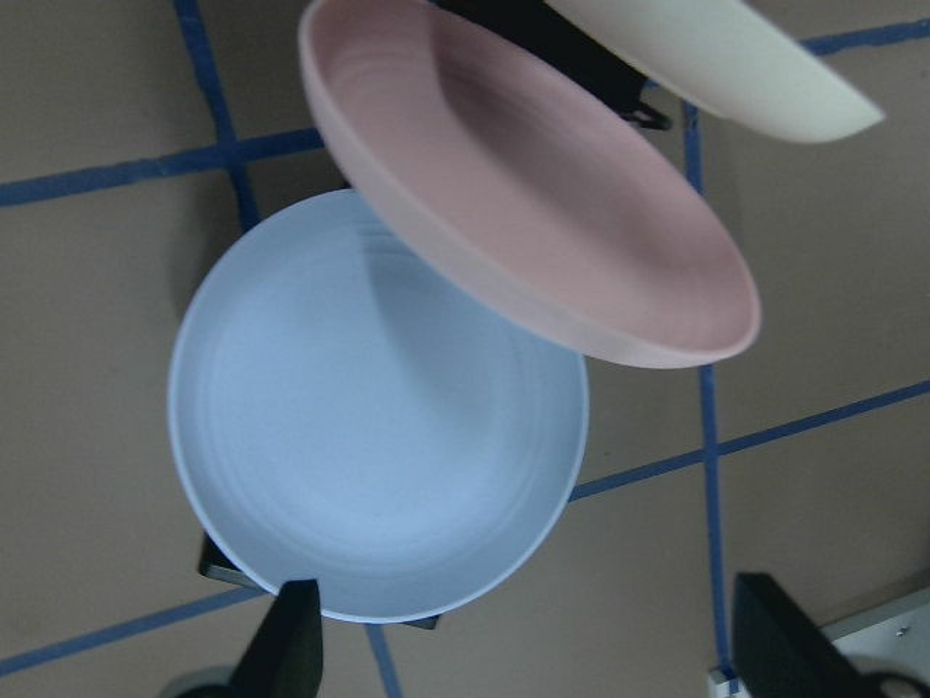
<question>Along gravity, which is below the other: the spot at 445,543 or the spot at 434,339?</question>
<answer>the spot at 434,339</answer>
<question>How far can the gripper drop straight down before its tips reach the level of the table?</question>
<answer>8.8 in</answer>
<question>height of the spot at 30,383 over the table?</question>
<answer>0.0 in</answer>
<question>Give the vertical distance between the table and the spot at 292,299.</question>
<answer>1.1 in</answer>
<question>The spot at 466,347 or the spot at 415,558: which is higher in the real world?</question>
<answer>the spot at 415,558</answer>
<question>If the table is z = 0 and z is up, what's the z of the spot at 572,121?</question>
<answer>1.6 in</answer>
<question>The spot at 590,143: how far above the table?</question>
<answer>1.7 in</answer>
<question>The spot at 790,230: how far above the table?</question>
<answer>0.0 in</answer>
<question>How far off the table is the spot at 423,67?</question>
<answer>2.2 in</answer>
